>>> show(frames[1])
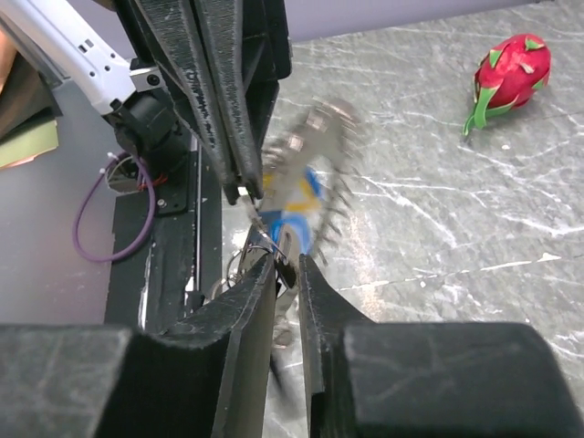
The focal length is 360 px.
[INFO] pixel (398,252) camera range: 470 mm.
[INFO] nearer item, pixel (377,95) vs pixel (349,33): Pixel (377,95).
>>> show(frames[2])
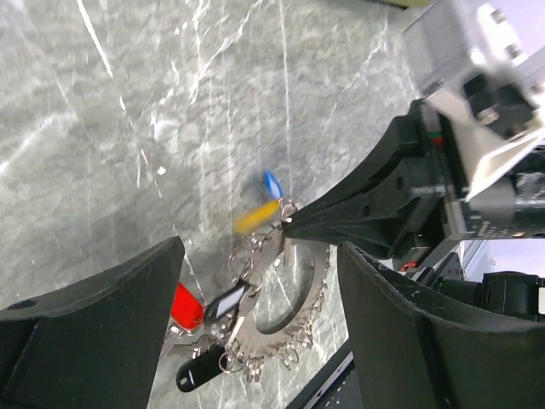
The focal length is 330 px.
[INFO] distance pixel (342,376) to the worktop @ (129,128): 346 mm.
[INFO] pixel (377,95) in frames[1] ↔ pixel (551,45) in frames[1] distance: 327 mm.
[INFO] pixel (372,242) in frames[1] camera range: 480 mm.
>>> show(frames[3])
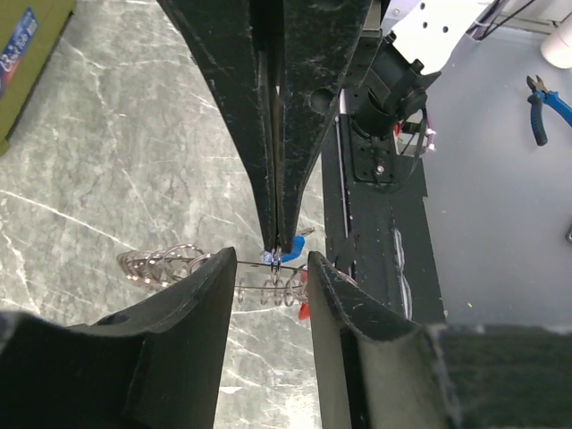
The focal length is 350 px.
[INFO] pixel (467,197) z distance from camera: 523 mm.
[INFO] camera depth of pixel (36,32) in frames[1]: 381 mm.
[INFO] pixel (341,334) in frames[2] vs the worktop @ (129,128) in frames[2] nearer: The worktop @ (129,128) in frames[2].
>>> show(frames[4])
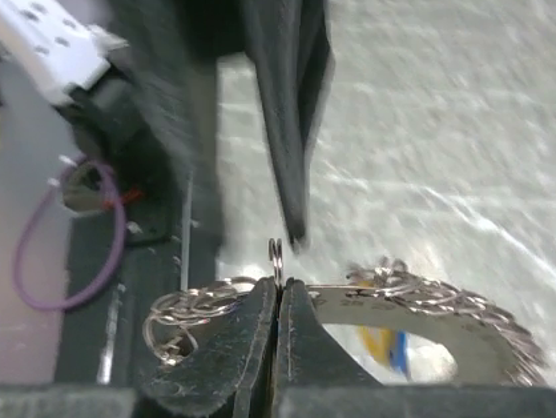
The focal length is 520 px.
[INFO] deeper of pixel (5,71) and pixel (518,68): Pixel (5,71).
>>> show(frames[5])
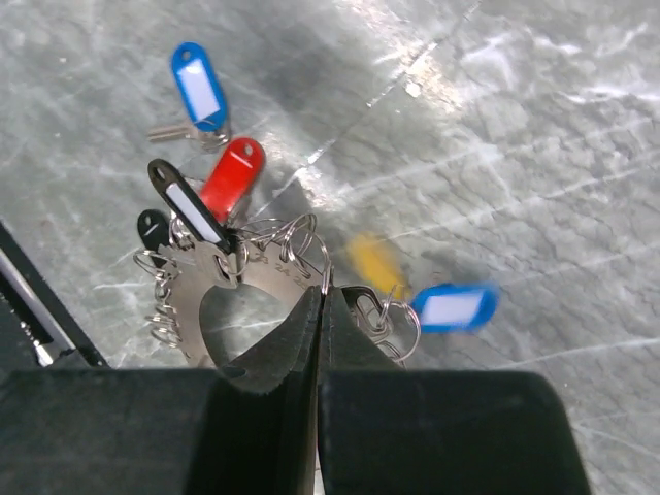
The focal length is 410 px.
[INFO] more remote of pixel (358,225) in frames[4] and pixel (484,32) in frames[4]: Pixel (484,32) in frames[4].
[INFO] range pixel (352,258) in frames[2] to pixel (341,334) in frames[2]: 297 mm.
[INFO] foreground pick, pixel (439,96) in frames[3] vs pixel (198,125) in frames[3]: Pixel (198,125) in frames[3].
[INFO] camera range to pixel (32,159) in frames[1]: 617 mm.
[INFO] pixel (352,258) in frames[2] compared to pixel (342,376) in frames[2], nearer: Pixel (352,258) in frames[2].
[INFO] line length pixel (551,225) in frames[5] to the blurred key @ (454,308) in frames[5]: 57 mm.
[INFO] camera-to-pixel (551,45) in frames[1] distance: 626 mm.
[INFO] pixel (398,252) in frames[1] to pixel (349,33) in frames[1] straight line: 495 mm.
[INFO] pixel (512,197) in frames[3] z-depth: 539 mm.
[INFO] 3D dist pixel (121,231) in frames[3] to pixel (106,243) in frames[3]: 22 mm.
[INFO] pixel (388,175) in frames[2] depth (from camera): 194 mm.
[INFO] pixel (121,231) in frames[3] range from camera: 415 mm.
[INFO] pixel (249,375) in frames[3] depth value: 381 mm.
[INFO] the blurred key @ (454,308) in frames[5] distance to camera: 178 mm.
